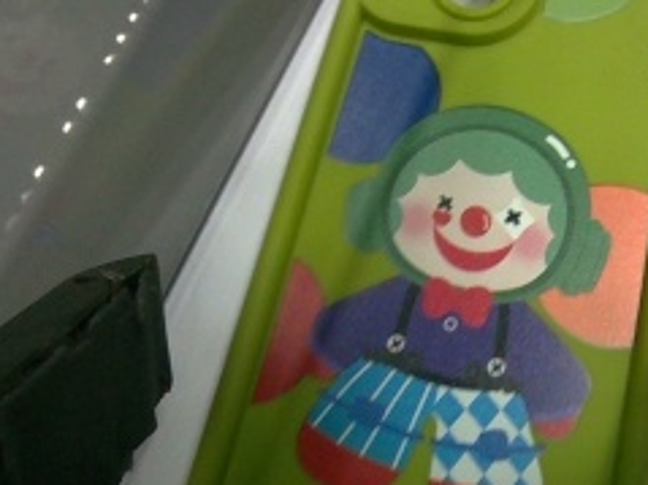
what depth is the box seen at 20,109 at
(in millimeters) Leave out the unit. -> 150
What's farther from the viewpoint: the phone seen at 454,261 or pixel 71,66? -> pixel 71,66
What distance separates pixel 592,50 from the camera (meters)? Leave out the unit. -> 0.114
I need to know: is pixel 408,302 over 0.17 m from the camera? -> No
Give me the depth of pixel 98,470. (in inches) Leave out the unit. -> 2.9
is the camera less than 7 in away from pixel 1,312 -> Yes
